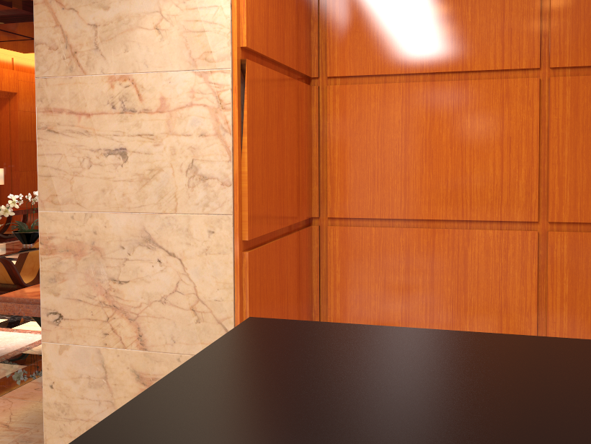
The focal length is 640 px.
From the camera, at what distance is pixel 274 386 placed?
81 cm

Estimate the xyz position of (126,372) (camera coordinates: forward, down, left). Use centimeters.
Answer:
(284, 65, 74)

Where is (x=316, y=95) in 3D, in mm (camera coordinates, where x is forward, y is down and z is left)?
(3616, -721, -117)

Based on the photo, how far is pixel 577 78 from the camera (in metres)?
3.23

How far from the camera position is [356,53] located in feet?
11.6

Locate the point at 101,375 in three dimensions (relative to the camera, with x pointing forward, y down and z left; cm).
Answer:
(287, 68, 86)

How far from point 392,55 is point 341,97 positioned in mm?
357

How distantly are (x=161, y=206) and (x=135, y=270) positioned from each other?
31cm

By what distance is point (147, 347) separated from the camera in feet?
9.17

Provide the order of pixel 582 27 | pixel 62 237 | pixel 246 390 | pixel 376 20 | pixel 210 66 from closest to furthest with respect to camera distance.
1. pixel 246 390
2. pixel 210 66
3. pixel 62 237
4. pixel 582 27
5. pixel 376 20

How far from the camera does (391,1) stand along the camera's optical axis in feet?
11.3

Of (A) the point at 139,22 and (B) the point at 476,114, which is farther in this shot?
(B) the point at 476,114

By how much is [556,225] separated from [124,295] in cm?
220

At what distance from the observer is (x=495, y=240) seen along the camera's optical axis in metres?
3.43

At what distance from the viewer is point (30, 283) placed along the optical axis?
6.95 m

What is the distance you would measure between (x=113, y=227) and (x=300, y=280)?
3.66 ft

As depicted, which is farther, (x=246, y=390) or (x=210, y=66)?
(x=210, y=66)

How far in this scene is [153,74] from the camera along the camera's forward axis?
2.66 metres

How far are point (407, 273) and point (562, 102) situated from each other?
1212 millimetres

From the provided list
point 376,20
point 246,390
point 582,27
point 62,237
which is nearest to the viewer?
point 246,390

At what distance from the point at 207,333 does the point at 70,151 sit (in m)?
1.00

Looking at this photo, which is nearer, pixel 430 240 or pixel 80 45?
pixel 80 45

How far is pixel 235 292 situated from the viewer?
2.66m
